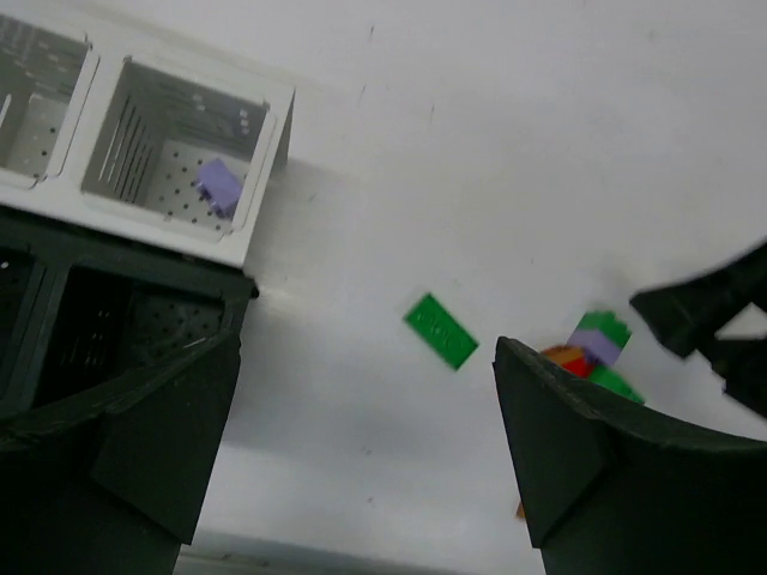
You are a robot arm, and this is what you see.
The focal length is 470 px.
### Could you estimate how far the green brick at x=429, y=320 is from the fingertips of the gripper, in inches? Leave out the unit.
10.0

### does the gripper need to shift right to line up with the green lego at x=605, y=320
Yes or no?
Yes.

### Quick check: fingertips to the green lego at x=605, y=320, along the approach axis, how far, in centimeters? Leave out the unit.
16.3

